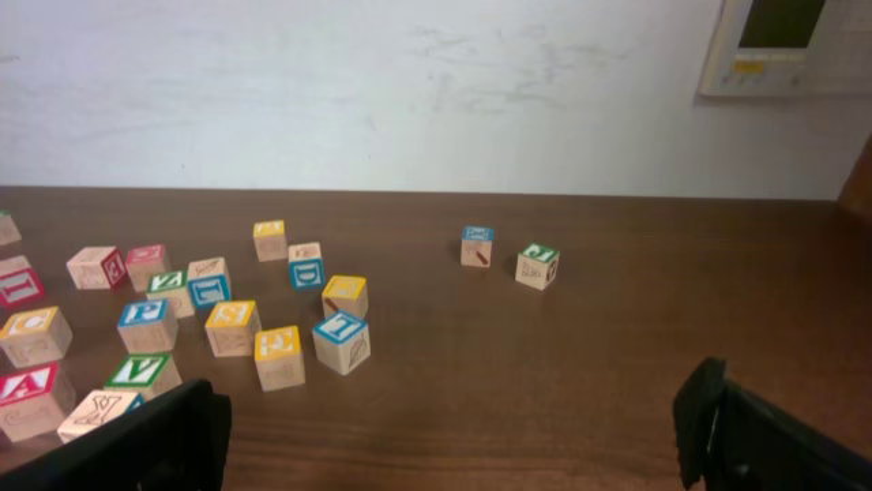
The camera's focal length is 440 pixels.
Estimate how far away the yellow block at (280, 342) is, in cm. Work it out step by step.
Physical size ≈ 2.9 cm
Endpoints: (256, 347), (299, 339)
Apparent size = √((299 - 256)² + (347 - 339)²) = 44 px
Distance from the camera = focal length × physical size / apparent size = 440 × 2.9 / 44 = 29.0 cm
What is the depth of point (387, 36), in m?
0.541
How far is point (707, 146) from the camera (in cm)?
59.6
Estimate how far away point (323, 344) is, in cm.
32.5
